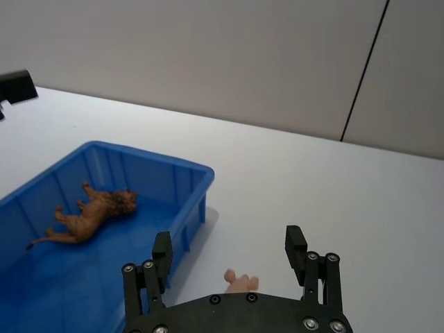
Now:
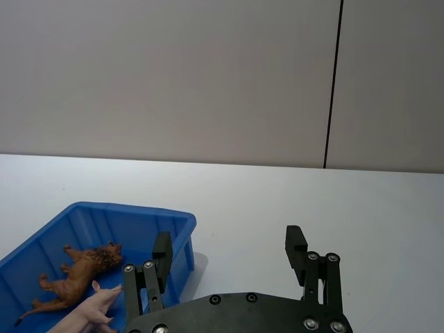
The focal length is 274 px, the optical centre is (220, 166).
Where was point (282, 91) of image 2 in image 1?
[316, 55]
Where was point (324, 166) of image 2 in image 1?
[341, 139]
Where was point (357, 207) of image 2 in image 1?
[371, 186]
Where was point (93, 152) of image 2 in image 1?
[106, 92]
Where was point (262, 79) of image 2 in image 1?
[297, 38]
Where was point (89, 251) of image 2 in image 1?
[105, 193]
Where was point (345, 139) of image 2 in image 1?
[371, 115]
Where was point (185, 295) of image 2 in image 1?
[194, 245]
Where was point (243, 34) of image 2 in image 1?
out of view
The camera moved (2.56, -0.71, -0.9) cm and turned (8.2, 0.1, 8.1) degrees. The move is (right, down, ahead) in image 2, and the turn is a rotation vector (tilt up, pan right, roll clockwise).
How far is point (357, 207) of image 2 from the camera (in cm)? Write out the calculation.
Match in image 1: (371, 186)
Lens distortion: small
With the camera's turn undone = (371, 186) rotated by (-8.2, -0.1, -8.1) degrees = (377, 204)
Shift in x = 377 - 357 = 20 px
Pixels from centre = 377 - 220 = 157 px
Depth = (focal length × move right - pixels from centre × move ahead) / shift = (274 × 2.56 - 157 × (-0.9)) / 20 = (701.44 - (-141.3)) / 20 = 842.74 / 20 = 42.1 cm
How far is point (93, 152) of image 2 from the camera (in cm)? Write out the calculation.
Match in image 1: (106, 92)
Lens distortion: small
With the camera's turn undone = (106, 92) rotated by (-8.2, -0.1, -8.1) degrees = (102, 149)
Shift in x = 102 - 93 = 9 px, too small to triangulate
Depth by eye ≈ 66.5 cm
